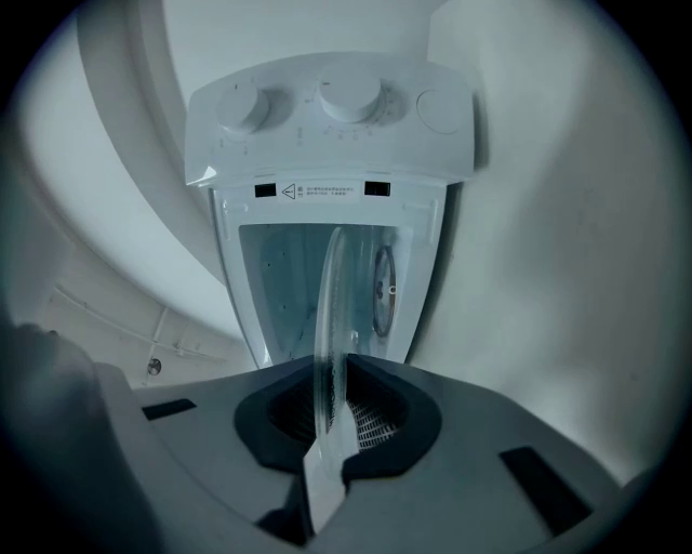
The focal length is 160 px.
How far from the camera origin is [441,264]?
0.174 meters

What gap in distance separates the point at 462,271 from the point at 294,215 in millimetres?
172

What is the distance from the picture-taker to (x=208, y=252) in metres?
0.578

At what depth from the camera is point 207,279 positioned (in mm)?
653

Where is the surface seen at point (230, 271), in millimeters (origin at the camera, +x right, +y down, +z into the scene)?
(-137, -6, 168)

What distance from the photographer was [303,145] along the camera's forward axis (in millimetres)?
96

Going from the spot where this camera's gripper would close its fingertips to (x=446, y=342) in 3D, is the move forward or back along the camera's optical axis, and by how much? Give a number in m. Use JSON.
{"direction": "forward", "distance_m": 0.050}

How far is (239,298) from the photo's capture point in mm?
183

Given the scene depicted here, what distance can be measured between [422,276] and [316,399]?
152mm

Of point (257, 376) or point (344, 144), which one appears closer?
point (257, 376)

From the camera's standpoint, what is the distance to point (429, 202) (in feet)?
0.425

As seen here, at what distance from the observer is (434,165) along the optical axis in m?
0.100

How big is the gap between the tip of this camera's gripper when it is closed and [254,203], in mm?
152

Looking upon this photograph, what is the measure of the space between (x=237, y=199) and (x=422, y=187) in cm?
17.2

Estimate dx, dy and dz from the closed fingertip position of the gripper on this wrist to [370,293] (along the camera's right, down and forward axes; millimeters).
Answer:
(65, -9, 299)

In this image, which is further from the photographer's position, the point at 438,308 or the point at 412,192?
the point at 438,308

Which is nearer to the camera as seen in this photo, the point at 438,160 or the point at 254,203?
the point at 438,160

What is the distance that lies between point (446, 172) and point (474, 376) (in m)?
0.170

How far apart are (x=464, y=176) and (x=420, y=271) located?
3.95 inches

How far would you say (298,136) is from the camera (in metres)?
0.092

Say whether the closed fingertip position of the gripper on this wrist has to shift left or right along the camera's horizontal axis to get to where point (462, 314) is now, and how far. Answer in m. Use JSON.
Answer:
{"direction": "right", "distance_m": 0.118}

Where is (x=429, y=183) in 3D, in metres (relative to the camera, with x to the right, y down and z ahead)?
(0.070, -0.078, 0.118)

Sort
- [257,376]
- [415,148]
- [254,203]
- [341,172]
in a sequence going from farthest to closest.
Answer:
[254,203] → [341,172] → [415,148] → [257,376]

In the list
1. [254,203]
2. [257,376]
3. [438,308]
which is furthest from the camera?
[438,308]

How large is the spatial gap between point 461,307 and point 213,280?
91.1 centimetres

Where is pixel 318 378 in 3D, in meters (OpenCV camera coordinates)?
(-0.017, 0.060, 0.086)

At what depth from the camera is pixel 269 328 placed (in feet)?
0.730
